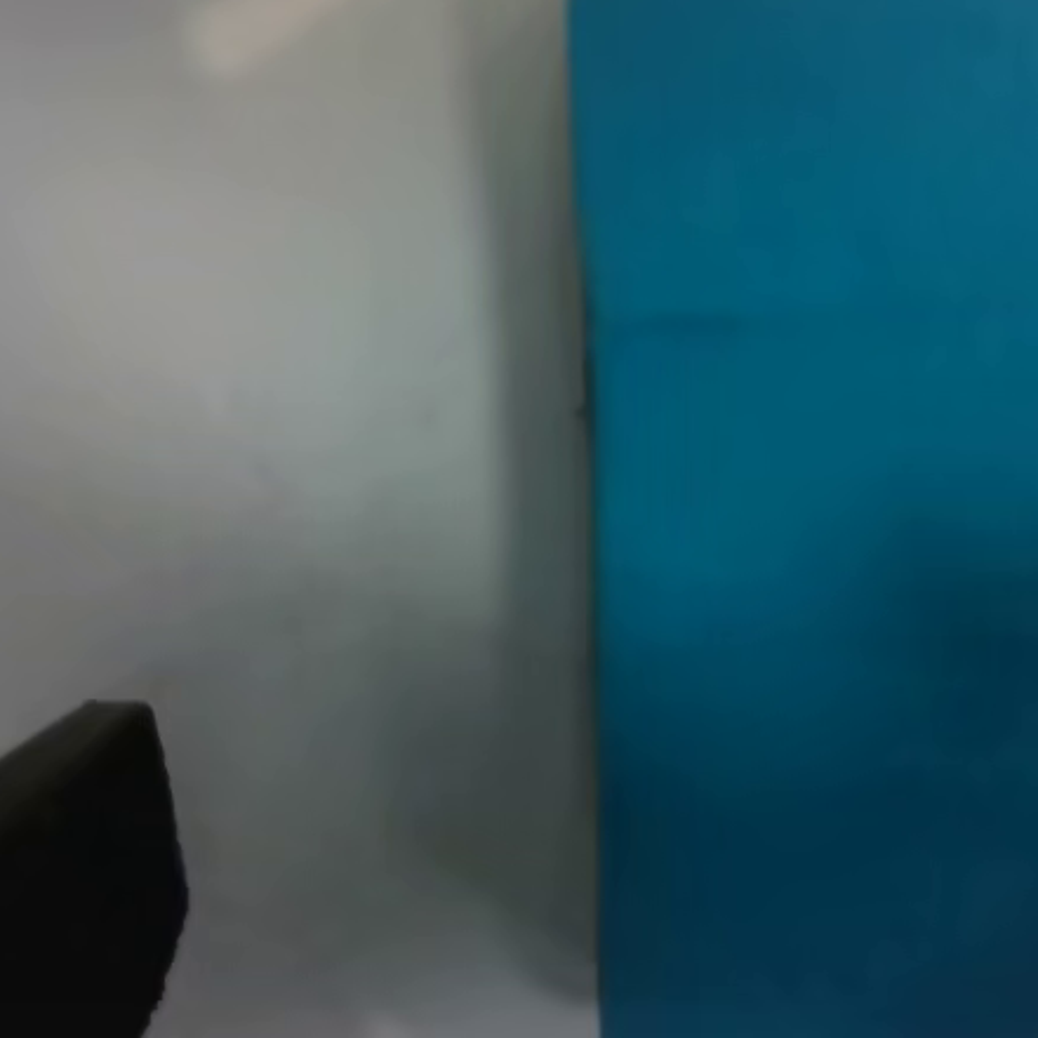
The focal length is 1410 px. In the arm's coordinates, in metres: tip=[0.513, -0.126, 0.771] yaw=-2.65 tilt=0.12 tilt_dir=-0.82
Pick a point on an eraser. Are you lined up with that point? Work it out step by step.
Eraser: at (890, 500)
Going straight down, the gripper lands at: (786, 834)
Offset right in the picture ≈ 0.008 m
Offset up in the picture ≈ 0.031 m
Picture right, in the arm's axes = (cos(yaw), sin(yaw)) = (cos(-2.65), sin(-2.65)) = (-0.882, -0.472)
Picture up, in the arm's axes = (-sin(yaw), cos(yaw)) = (0.472, -0.882)
Move = offset right · picture right + offset up · picture up = 0.008 · (-0.882, -0.472) + 0.031 · (0.472, -0.882) = (0.008, -0.031) m
Goal = tip + move = (0.513, -0.126) + (0.008, -0.031) = (0.521, -0.157) m
Length of the move = √(0.008² + (-0.031)²) = 0.032 m
Lined up (within 0.02 m)? 0.032 ≥ 0.02, so no
